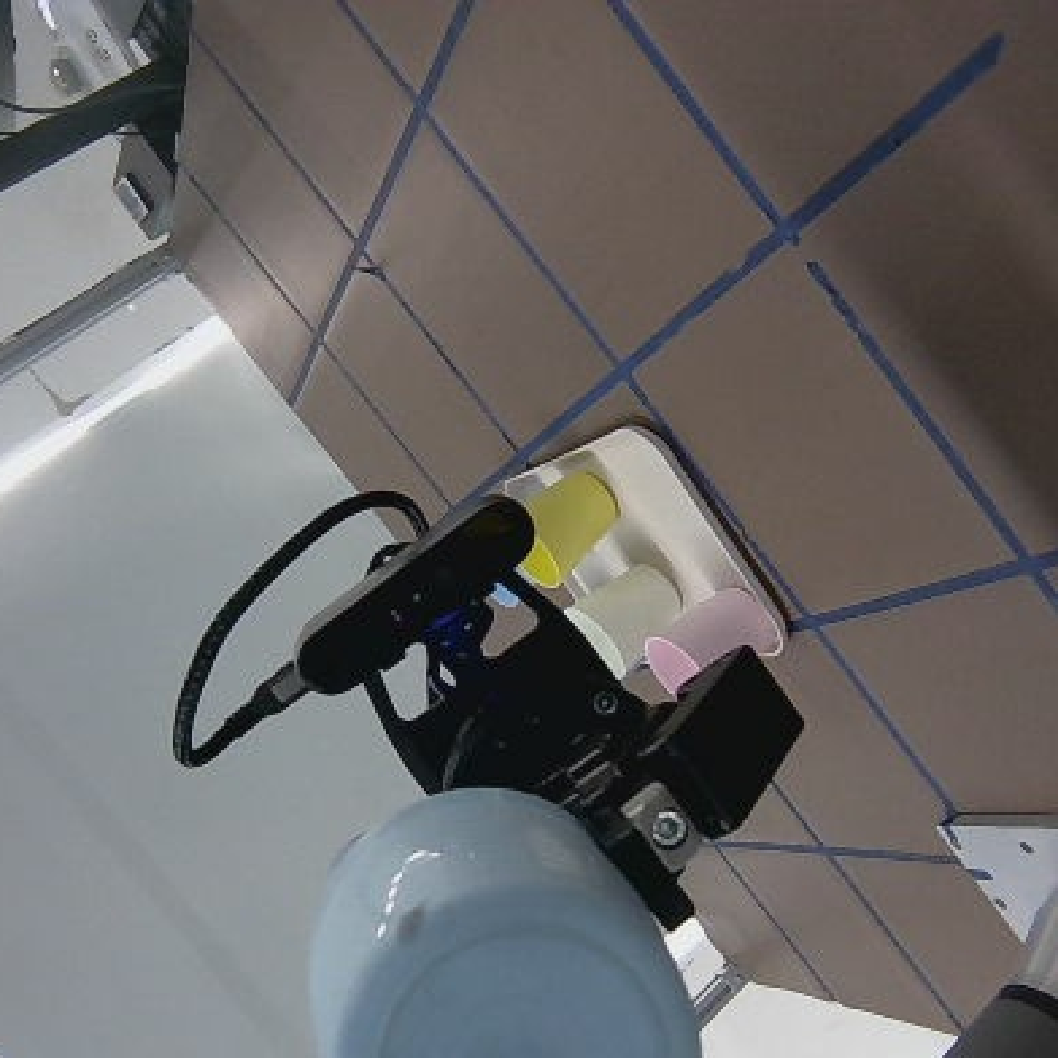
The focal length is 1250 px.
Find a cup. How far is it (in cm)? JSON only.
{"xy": [730, 619], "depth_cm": 98.1}
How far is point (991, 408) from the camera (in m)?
0.681
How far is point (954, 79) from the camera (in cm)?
56.7
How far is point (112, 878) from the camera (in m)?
2.305
